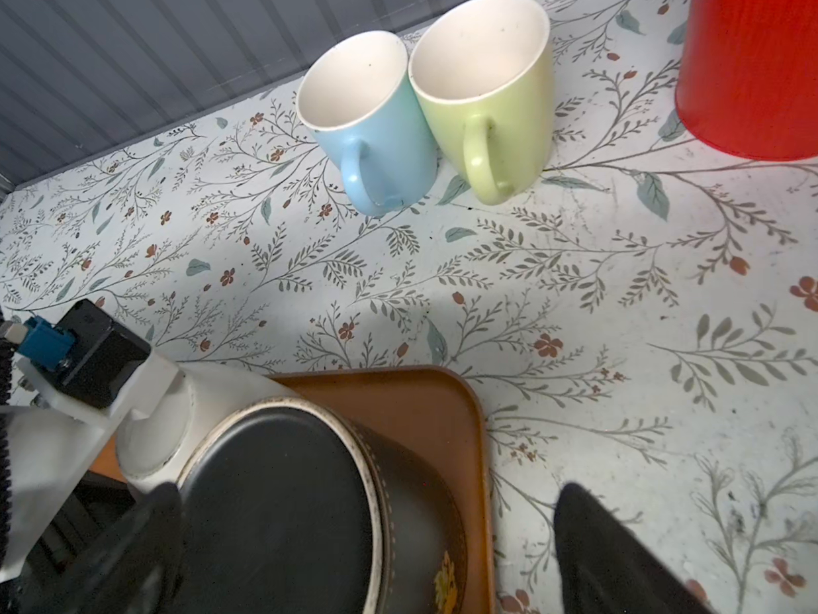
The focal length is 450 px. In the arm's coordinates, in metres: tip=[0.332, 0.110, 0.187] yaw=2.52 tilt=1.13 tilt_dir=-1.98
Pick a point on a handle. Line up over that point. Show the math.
Handle: at (491, 191)
Going straight down, the gripper lands at: (505, 551)
Offset right in the image ≈ 0.033 m, ignoring height (the point only appears left of the landing spot because of the viewpoint)
Offset up in the image ≈ 0.153 m
Image right, in the arm's axes = (cos(yaw), sin(yaw)) = (cos(2.52), sin(2.52)) = (-0.813, 0.582)
Image up, in the arm's axes = (-sin(yaw), cos(yaw)) = (-0.582, -0.813)
Move = offset right * image right + offset up * image up = 0.033 * (-0.813, 0.582) + 0.153 * (-0.582, -0.813) = (-0.116, -0.105) m
Target = tip + move = (0.332, 0.110) + (-0.116, -0.105) = (0.216, 0.005) m
Distance to move = sqrt((-0.116)^2 + (-0.105)^2) = 0.156 m
Lined up before the move (within 0.02 m)? 0.156 >= 0.02, so no
